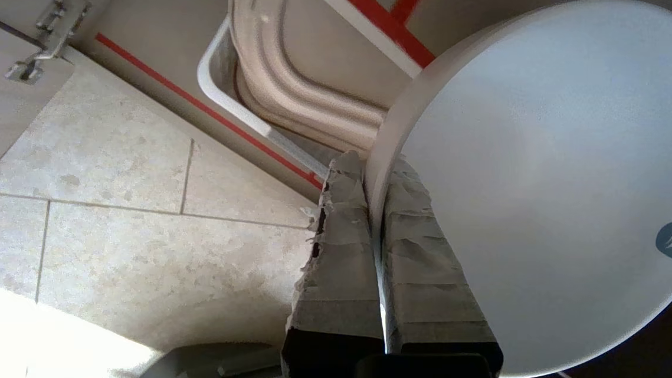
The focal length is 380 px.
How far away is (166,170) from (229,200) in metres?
0.11

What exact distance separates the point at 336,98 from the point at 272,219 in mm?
447

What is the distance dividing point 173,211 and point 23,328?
0.921 feet

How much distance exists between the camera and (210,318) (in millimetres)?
680

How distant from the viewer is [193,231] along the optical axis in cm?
65.0

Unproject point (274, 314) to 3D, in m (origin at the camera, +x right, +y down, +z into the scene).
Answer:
(-0.117, 0.236, 0.719)

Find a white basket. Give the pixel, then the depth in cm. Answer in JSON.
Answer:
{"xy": [213, 90], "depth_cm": 36.1}

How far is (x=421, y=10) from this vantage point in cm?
18.4

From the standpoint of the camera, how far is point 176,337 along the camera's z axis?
2.177 ft

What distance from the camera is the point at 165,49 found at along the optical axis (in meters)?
0.53

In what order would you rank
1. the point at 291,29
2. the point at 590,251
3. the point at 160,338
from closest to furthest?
1. the point at 590,251
2. the point at 291,29
3. the point at 160,338

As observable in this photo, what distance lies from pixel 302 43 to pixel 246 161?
0.31 m

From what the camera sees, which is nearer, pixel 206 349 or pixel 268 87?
pixel 268 87

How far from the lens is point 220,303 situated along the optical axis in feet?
2.24

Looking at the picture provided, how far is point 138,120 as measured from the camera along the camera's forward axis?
23.52 inches

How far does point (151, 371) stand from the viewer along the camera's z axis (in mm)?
617

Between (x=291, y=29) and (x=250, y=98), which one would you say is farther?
(x=250, y=98)

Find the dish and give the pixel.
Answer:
(550, 178)

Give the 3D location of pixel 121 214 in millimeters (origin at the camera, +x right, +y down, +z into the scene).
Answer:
(-342, 41, 609)
